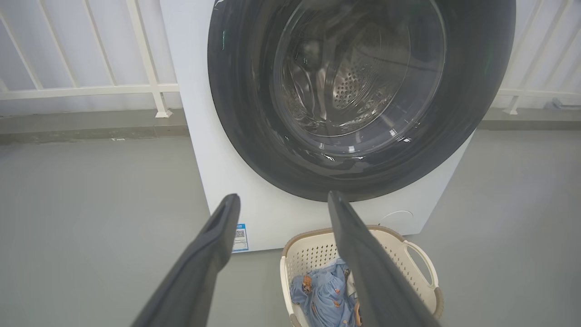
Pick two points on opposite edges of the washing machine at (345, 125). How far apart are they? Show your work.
Physical span ≈ 51.5 cm
Edges: (188, 125), (476, 125)
Span in the image = 476 - 188 = 288 px
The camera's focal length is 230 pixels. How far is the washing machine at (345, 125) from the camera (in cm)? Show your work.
Distance = focal length * physical span / span in the image = 230 * 51.5 / 288 = 41.1 cm
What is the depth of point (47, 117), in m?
1.11
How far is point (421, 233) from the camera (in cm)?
68.0
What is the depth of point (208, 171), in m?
0.43
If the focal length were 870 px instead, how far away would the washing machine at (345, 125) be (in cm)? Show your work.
Distance = focal length * physical span / span in the image = 870 * 51.5 / 288 = 155.6 cm
